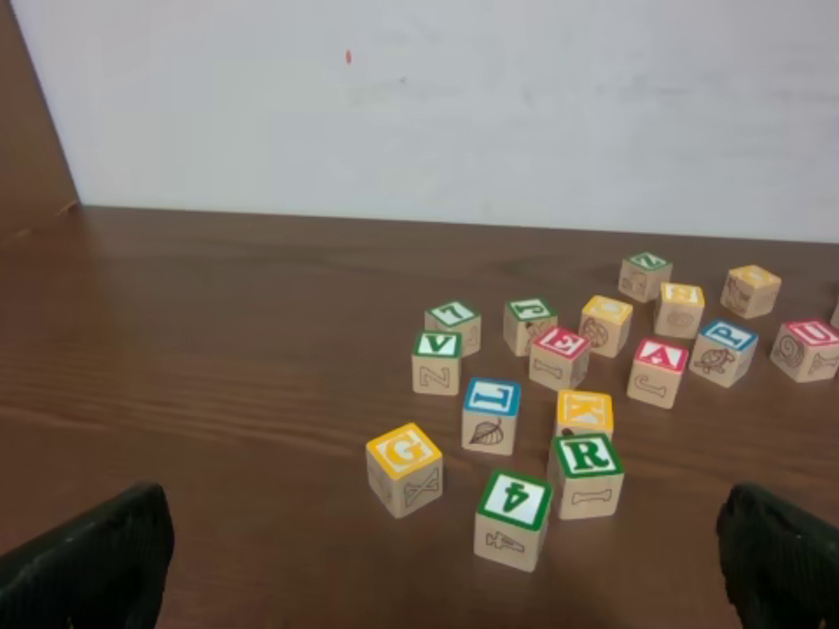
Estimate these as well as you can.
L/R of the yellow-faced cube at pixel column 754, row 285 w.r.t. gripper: Right.
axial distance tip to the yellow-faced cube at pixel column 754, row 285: 33.3 centimetres.
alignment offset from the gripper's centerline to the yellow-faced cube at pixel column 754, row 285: Right: 24.3 centimetres, down: 10.0 centimetres.
